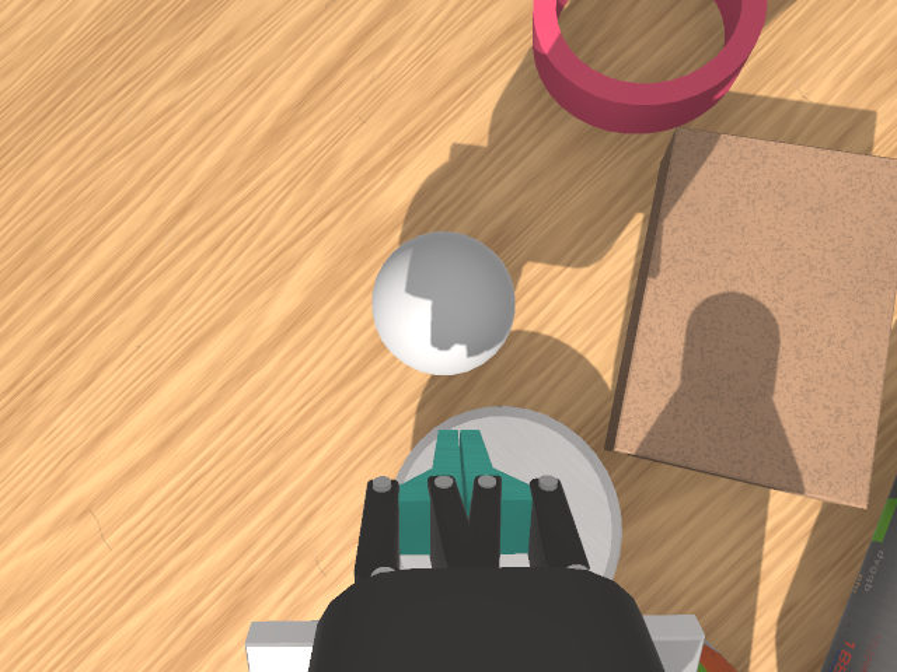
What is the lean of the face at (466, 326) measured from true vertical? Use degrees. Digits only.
51
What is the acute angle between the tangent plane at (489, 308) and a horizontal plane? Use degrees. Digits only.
48
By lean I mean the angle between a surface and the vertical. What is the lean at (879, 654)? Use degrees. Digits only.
27
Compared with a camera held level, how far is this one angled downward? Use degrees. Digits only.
77
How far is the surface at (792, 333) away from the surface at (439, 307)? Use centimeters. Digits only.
12.6
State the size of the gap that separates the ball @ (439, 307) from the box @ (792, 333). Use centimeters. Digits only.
4.6
